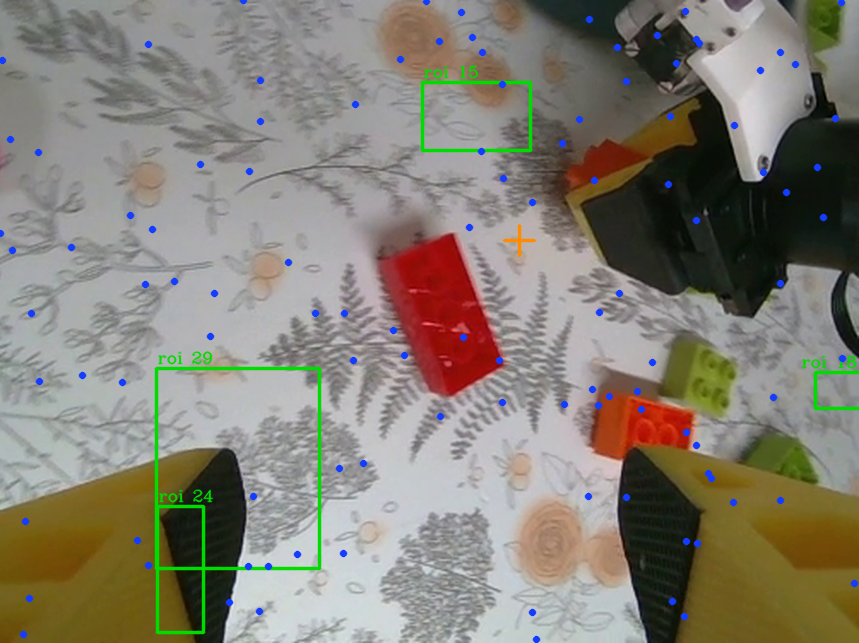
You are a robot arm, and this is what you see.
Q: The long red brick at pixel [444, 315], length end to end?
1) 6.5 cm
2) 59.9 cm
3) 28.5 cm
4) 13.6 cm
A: 1
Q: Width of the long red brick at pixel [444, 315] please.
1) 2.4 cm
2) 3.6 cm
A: 2
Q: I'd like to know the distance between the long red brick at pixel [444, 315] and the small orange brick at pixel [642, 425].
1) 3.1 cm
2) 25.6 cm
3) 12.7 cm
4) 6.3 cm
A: 3
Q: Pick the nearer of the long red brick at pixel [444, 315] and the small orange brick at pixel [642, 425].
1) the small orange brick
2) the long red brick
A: 2
